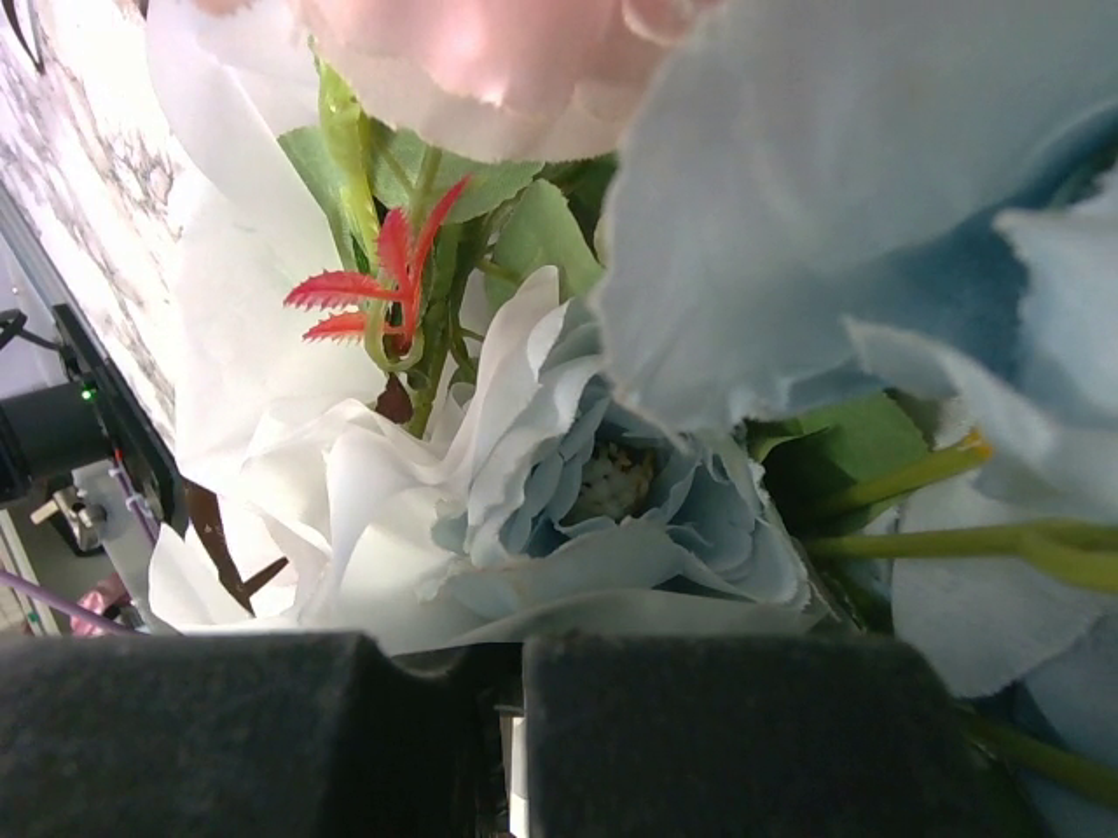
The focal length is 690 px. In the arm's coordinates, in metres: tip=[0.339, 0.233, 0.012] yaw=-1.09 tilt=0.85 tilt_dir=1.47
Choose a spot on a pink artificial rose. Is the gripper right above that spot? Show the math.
Pink artificial rose: pixel (495, 79)
Spot straight below the gripper: (555, 503)
Offset right in the picture ≈ 0.055 m (measured in the arm's xy plane; from this camera angle, the point appears left of the landing spot)
Offset up in the picture ≈ 0.082 m
Picture right, in the arm's axes = (cos(yaw), sin(yaw)) = (cos(-1.09), sin(-1.09)) = (0.462, -0.887)
Picture up, in the arm's axes = (-sin(yaw), cos(yaw)) = (0.887, 0.462)
Move = offset right × picture right + offset up × picture up = 0.055 × (0.462, -0.887) + 0.082 × (0.887, 0.462) = (0.098, -0.011) m
New position = tip + move = (0.339, 0.233) + (0.098, -0.011) = (0.437, 0.222) m
Distance to move = √(0.098² + (-0.011)²) = 0.099 m
Lined up (within 0.02 m)? 0.099 ≥ 0.02, so no
